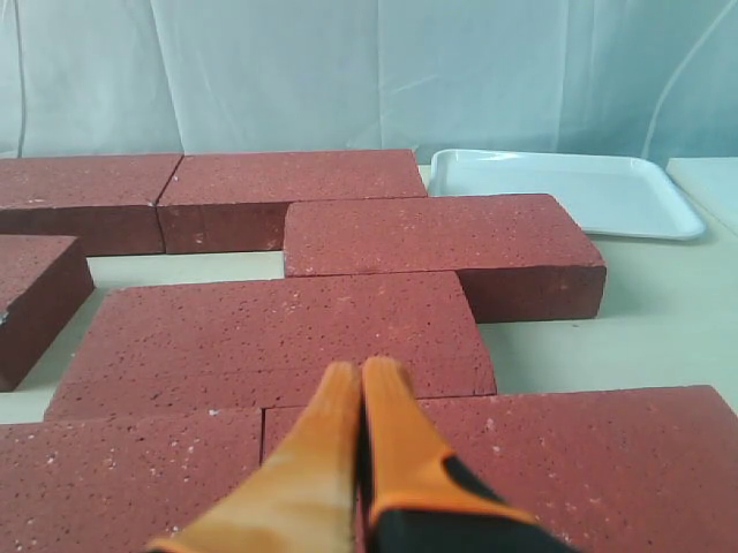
How far is it from the tray located at [565, 190] over to pixel [403, 228] (centimetres)? Number only. 26.6
In this image, is pixel [29, 376] over 20 cm away from the camera? Return a boolean. True
Depth difference? pixel [682, 16] vs. pixel [403, 228]. Give it in centimetres. Number only. 19.8
how far between pixel [29, 376] and pixel [632, 36]
Give it in centimetres. Number only. 68.9
What is the distance between pixel [682, 16] and pixel [80, 257], measured point to point (centimetres)? Number only. 67.7
How far back from the lens is the tray located at [565, 190] (centimetres)? Number only. 63.4
